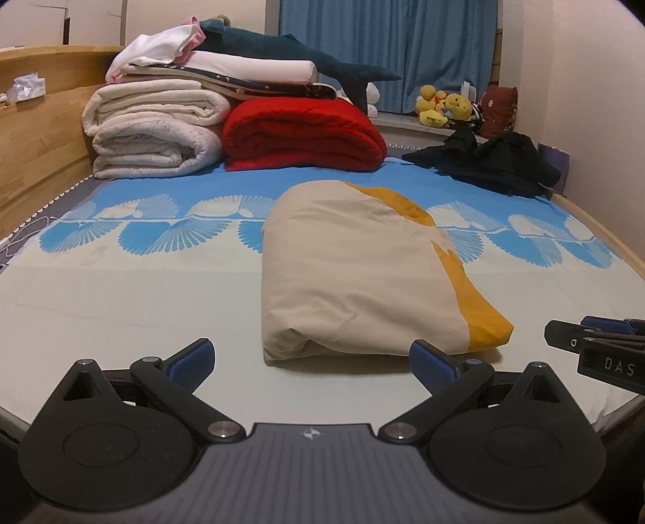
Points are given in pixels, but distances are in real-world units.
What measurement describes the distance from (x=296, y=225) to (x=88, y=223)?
638 millimetres

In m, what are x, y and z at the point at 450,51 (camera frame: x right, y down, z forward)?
(1.026, -1.650, 1.667)

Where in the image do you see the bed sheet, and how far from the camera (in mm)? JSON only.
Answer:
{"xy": [121, 306], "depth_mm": 421}

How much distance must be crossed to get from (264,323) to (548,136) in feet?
6.40

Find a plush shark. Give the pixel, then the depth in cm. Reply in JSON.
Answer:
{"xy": [290, 53], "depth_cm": 95.7}

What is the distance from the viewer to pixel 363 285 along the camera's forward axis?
0.36 meters

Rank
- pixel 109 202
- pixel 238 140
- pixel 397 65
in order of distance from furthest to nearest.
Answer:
pixel 397 65 > pixel 238 140 > pixel 109 202

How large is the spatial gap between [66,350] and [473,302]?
0.60 meters

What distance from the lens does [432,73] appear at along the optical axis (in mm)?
1807

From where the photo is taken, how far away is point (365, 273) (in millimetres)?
382

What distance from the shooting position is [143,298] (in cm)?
44.3

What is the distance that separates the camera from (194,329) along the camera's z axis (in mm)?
399

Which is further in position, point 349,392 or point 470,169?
point 470,169

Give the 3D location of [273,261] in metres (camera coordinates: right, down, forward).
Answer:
(-0.058, -0.010, 0.415)

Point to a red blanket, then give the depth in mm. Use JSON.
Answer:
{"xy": [302, 137], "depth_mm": 957}

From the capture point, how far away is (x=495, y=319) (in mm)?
347

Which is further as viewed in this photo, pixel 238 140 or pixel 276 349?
pixel 238 140

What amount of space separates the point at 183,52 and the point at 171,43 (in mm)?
66

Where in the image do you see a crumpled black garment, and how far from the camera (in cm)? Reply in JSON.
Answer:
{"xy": [492, 161], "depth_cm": 104.5}

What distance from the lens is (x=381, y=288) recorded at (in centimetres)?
36.1

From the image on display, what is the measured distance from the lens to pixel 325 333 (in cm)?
32.4
